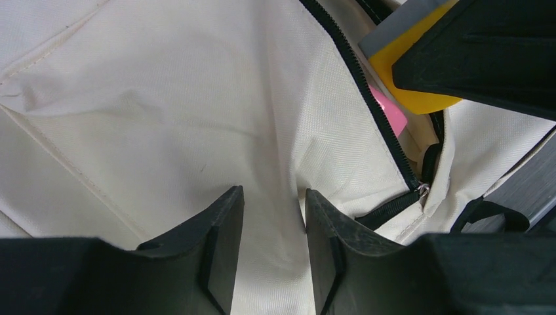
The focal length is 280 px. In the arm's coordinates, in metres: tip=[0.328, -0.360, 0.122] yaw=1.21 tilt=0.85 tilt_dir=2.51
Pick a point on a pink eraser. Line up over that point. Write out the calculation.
Pink eraser: pixel (395, 115)
Going straight down, the gripper lands at: (271, 193)
Gap right in the picture ~ 0.067 m
Gap up in the picture ~ 0.041 m
Picture right, in the arm's axes = (cos(yaw), sin(yaw)) = (cos(1.21), sin(1.21)) = (0.353, 0.936)
Picture up, in the arm's axes = (-sin(yaw), cos(yaw)) = (-0.936, 0.353)
Move = gap right * picture right + gap up * picture up = 0.067 * (0.353, 0.936) + 0.041 * (-0.936, 0.353) = (-0.015, 0.077) m
New position = tip + move = (0.328, -0.360) + (-0.015, 0.077) = (0.313, -0.283) m
Distance to move = sqrt((-0.015)**2 + 0.077**2) = 0.078 m
Lined up already (within 0.02 m)? 0.078 >= 0.02, so no
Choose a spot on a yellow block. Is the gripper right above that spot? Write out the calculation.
Yellow block: pixel (423, 103)
Going straight down, the gripper lands at: (271, 193)
Gap right in the picture ~ 0.071 m
Gap up in the picture ~ 0.046 m
Picture right, in the arm's axes = (cos(yaw), sin(yaw)) = (cos(1.21), sin(1.21)) = (0.353, 0.936)
Picture up, in the arm's axes = (-sin(yaw), cos(yaw)) = (-0.936, 0.353)
Move = gap right * picture right + gap up * picture up = 0.071 * (0.353, 0.936) + 0.046 * (-0.936, 0.353) = (-0.018, 0.083) m
New position = tip + move = (0.328, -0.360) + (-0.018, 0.083) = (0.310, -0.277) m
Distance to move = sqrt((-0.018)**2 + 0.083**2) = 0.085 m
Lined up (within 0.02 m)? 0.085 >= 0.02, so no
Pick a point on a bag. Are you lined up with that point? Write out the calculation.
Bag: pixel (174, 100)
Going straight down, the gripper lands at: (271, 193)
Gap right in the picture ~ -0.048 m
Gap up in the picture ~ 0.047 m
Picture right, in the arm's axes = (cos(yaw), sin(yaw)) = (cos(1.21), sin(1.21)) = (0.353, 0.936)
Picture up, in the arm's axes = (-sin(yaw), cos(yaw)) = (-0.936, 0.353)
Move = gap right * picture right + gap up * picture up = -0.048 * (0.353, 0.936) + 0.047 * (-0.936, 0.353) = (-0.061, -0.028) m
New position = tip + move = (0.328, -0.360) + (-0.061, -0.028) = (0.267, -0.388) m
Distance to move = sqrt((-0.061)**2 + (-0.028)**2) = 0.067 m
Lined up (within 0.02 m)? 0.067 >= 0.02, so no
